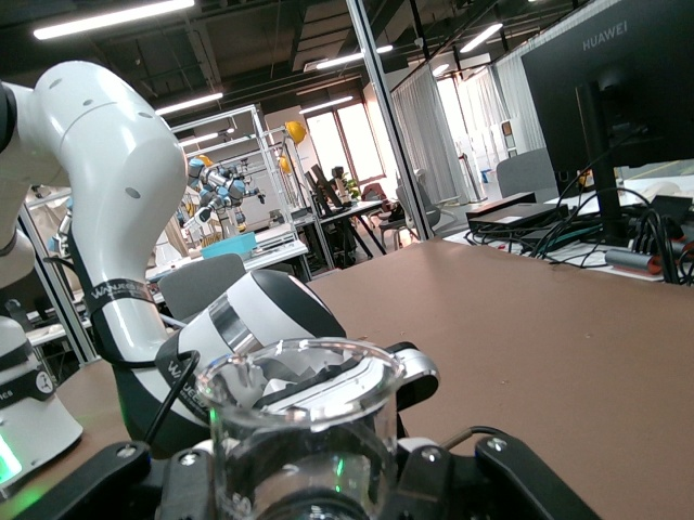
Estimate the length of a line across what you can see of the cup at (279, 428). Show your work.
Physical span ≈ 4.9 cm
Edges: (210, 428), (396, 428)
Span in pixels = 396 - 210 = 186 px
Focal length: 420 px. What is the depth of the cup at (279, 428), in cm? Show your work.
Depth = focal length · physical span / span in pixels = 420 · 4.9 / 186 = 11.1 cm
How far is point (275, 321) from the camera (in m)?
0.299
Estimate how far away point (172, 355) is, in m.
0.320
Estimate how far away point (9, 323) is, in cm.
65.4
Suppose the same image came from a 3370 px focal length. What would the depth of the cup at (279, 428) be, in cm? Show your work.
Depth = focal length · physical span / span in pixels = 3370 · 4.9 / 186 = 88.8 cm
